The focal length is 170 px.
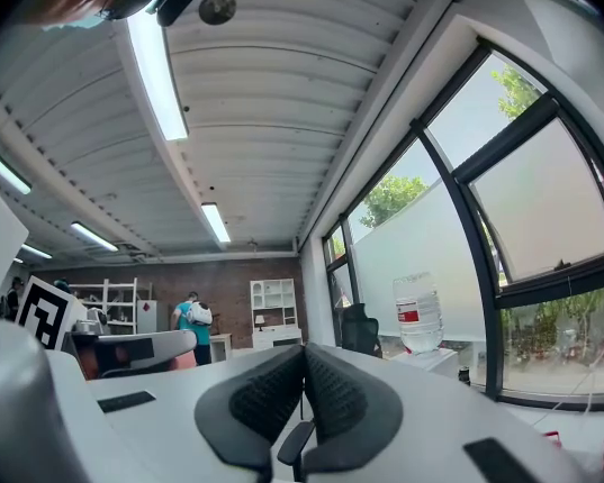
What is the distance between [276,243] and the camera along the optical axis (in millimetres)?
4777

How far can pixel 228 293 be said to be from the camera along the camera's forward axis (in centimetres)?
414.6

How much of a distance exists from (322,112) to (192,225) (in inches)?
125.69

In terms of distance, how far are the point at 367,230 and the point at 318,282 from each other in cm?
166.7

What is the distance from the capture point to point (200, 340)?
204.2cm

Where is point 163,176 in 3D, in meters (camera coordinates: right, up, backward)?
(-1.964, 0.973, -2.012)

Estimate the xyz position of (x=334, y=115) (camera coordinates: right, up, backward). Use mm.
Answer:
(341, 1373, -1628)

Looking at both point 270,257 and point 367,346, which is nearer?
point 367,346

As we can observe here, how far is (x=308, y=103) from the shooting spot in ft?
4.912

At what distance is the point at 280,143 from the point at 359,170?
99.9 cm

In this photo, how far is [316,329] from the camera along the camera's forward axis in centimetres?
350.0

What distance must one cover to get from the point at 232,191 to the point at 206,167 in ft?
1.919

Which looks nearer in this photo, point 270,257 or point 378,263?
point 378,263

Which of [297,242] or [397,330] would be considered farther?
[297,242]

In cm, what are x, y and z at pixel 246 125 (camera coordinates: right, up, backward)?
(-58.6, 126.1, -163.2)

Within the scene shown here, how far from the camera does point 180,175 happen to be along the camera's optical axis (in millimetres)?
1805

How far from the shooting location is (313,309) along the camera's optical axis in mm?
3738

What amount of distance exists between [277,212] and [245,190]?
881 millimetres

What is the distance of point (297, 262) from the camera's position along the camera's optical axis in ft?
15.998

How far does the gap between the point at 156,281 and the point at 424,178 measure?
5.971 m

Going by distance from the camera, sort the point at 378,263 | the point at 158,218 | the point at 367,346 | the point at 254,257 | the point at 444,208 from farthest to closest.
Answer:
the point at 254,257 → the point at 158,218 → the point at 378,263 → the point at 367,346 → the point at 444,208

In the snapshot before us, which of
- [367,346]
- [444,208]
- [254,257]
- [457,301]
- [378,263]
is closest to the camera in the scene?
[457,301]

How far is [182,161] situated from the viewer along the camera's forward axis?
181.2 centimetres
